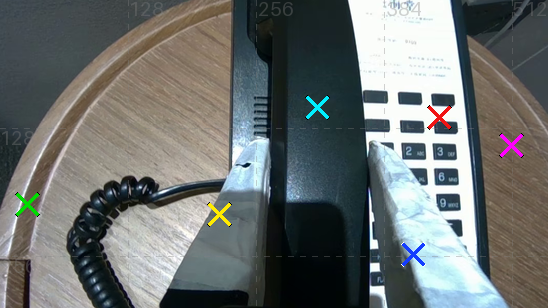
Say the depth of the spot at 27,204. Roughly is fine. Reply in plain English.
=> 20 cm or so.
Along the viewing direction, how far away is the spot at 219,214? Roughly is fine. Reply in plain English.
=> The spot at 219,214 sits about 8 cm away.
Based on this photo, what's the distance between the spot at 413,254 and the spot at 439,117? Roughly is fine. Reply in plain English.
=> My estimate is 16 cm.
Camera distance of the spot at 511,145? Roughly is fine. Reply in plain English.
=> Estimated at 26 cm.
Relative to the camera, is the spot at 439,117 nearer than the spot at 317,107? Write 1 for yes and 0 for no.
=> 0
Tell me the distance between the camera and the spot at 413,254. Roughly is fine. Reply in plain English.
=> Depth: 6 cm.
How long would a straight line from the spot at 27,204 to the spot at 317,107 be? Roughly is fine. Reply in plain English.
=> Roughly 19 cm in a straight line.
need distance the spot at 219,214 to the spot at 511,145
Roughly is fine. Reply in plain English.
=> Roughly 28 cm in a straight line.
